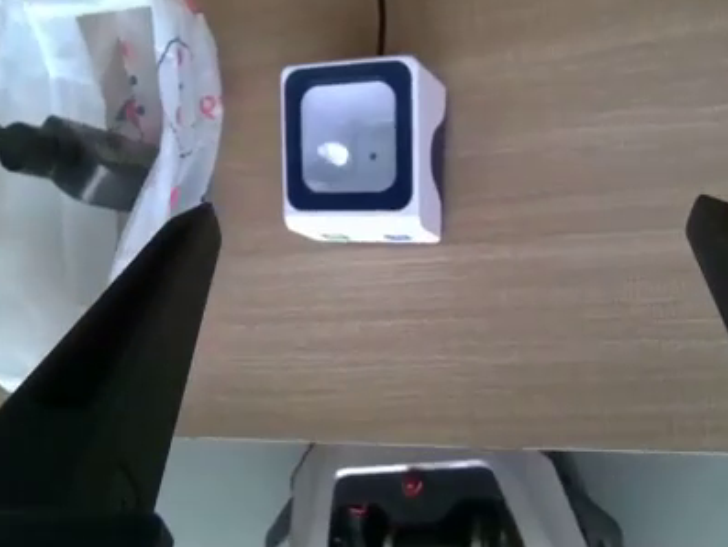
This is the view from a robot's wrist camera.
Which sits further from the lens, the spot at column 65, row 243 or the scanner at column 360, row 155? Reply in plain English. Depth comparison of the scanner at column 360, row 155 and the spot at column 65, row 243: the farther is the spot at column 65, row 243.
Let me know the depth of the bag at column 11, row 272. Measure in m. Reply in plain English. The depth of the bag at column 11, row 272 is 0.500 m.
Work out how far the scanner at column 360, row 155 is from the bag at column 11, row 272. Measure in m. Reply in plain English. The 3D distance between the scanner at column 360, row 155 and the bag at column 11, row 272 comes to 0.317 m.
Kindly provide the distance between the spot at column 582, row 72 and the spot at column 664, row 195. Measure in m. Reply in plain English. The 3D distance between the spot at column 582, row 72 and the spot at column 664, row 195 comes to 0.094 m.
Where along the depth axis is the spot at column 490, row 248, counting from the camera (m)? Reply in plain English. The spot at column 490, row 248 appears at a camera distance of 0.388 m.
